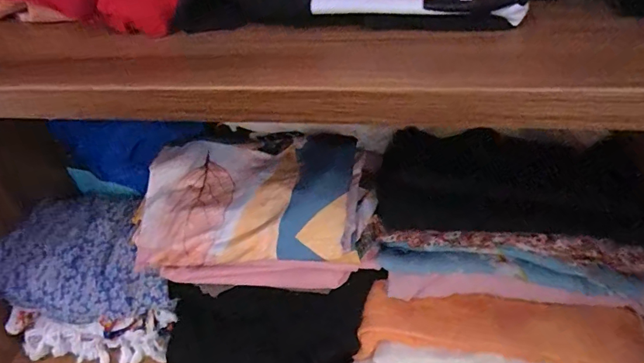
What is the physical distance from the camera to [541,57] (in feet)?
0.631

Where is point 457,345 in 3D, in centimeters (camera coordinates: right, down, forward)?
(12.9, 15.5, 41.3)

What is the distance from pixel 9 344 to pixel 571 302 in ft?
2.220

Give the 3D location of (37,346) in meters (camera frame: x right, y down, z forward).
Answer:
(-0.359, 0.207, 0.549)

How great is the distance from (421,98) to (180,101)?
0.107m

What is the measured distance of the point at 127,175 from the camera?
59.7 centimetres

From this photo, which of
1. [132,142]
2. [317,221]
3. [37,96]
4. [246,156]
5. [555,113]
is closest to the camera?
[555,113]

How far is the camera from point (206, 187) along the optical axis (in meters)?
0.465

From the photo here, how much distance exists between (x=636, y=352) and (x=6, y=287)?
66.7 centimetres

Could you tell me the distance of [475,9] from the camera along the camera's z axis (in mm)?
201

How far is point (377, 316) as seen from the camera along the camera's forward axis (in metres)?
0.437

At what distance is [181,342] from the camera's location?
533 millimetres

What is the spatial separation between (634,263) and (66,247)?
605 millimetres

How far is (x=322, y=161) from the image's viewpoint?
0.445 meters

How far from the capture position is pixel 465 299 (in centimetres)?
43.9

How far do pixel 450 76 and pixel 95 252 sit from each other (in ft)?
1.628

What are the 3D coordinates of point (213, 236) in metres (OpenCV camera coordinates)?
(-0.105, 0.054, 0.424)

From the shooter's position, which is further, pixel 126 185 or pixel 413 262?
pixel 126 185

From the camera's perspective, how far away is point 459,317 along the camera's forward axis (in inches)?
16.84

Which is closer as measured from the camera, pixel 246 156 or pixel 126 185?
pixel 246 156

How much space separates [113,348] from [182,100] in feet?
1.559

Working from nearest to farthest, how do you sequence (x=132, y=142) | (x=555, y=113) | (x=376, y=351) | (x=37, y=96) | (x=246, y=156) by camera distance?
(x=555, y=113) < (x=37, y=96) < (x=376, y=351) < (x=246, y=156) < (x=132, y=142)
